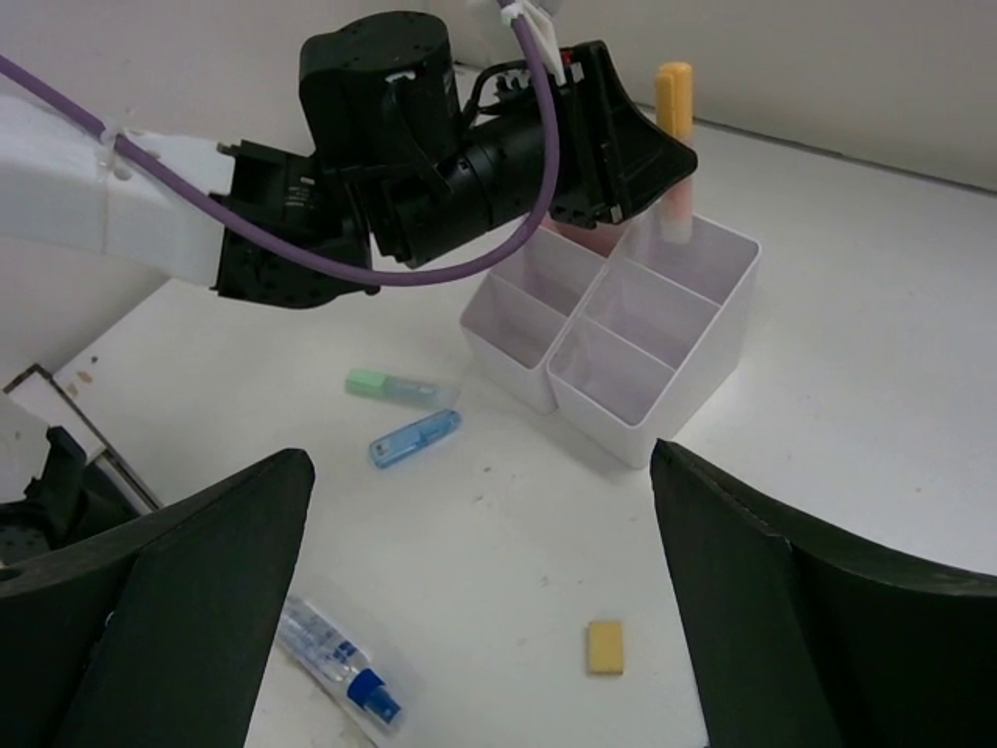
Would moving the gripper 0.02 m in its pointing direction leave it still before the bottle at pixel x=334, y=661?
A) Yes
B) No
A
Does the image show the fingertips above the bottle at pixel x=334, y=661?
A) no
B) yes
B
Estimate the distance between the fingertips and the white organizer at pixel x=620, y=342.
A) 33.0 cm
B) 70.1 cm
A
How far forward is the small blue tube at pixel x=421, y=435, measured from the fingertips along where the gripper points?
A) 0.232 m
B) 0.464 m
A
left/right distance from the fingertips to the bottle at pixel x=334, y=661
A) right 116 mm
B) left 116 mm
B
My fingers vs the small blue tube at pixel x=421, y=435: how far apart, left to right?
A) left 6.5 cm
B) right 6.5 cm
A
